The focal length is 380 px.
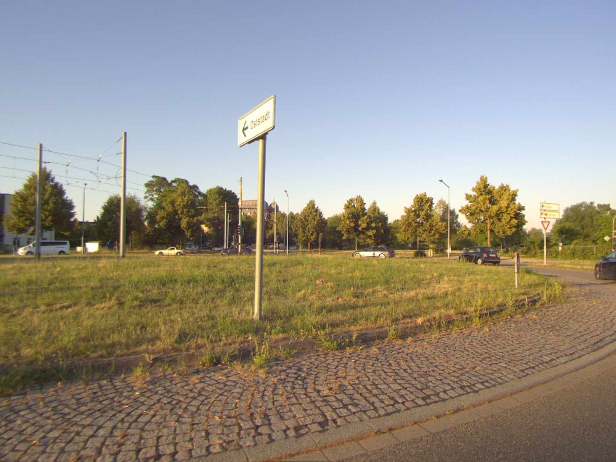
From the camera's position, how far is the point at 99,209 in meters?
72.3

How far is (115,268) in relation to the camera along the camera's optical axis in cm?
1170

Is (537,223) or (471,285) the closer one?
(471,285)

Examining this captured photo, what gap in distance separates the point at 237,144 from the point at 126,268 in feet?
25.2

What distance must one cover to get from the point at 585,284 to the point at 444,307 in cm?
868

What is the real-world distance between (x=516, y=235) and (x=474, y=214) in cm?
3216

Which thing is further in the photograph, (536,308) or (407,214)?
(407,214)

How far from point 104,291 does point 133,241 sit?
7358 centimetres

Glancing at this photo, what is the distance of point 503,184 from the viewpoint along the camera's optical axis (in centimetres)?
4891

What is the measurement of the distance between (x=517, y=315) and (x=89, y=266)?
12.0 m

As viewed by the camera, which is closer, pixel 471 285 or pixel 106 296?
pixel 106 296

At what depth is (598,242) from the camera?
49.5m

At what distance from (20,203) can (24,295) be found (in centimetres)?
5572

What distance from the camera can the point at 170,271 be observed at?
11.3 metres

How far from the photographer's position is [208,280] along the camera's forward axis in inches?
379

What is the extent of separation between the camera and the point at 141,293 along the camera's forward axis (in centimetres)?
720

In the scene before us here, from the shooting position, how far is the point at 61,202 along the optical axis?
55.2m

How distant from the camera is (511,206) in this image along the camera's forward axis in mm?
46471

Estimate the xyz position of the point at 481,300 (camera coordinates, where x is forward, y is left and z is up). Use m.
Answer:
(7.68, -3.48, -1.34)

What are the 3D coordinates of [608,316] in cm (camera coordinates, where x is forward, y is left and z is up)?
(705, -552, -152)

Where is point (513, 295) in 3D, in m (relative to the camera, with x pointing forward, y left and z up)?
(8.61, -4.64, -1.40)

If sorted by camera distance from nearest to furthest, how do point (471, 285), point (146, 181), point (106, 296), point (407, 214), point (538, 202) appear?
point (106, 296)
point (471, 285)
point (538, 202)
point (407, 214)
point (146, 181)

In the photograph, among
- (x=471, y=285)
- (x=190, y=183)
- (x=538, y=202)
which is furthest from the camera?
(x=190, y=183)
